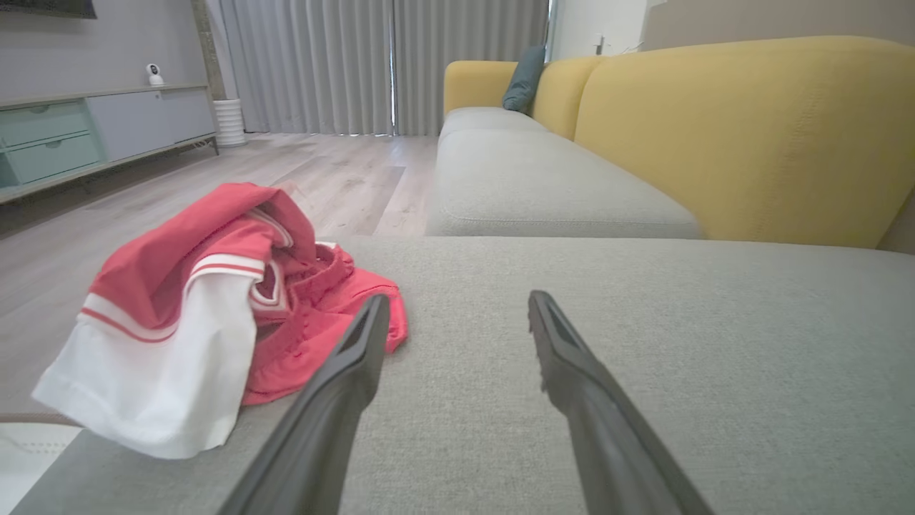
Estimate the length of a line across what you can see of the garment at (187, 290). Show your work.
Physical size ~ 13.6 cm
Opposite edges: (154, 229), (249, 403)
Size in the image = sqrt((249 - 154)**2 + (403 - 229)**2) = 198 px
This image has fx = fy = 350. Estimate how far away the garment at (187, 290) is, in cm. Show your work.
Distance = focal length * physical size / size in the image = 350 * 13.6 / 198 = 24.0 cm
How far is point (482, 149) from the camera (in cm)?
110.5
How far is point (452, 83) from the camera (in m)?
2.71
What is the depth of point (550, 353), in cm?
8.3
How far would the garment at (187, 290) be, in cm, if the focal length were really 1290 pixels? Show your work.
Distance = focal length * physical size / size in the image = 1290 * 13.6 / 198 = 88.6 cm
